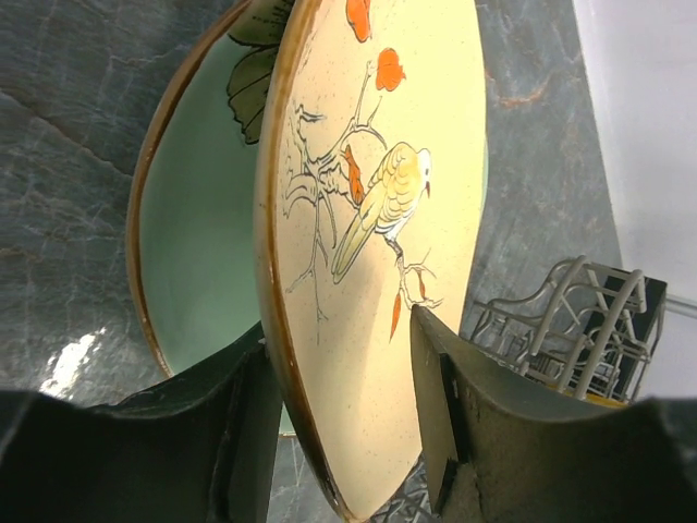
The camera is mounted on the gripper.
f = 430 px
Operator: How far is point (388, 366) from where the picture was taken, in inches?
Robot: 6.8
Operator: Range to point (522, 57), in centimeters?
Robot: 28.9
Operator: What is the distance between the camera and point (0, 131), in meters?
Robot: 0.109
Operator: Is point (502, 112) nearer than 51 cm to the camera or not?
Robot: yes
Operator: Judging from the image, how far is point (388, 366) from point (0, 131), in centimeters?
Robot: 14.5
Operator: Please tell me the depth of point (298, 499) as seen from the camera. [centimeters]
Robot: 24.8
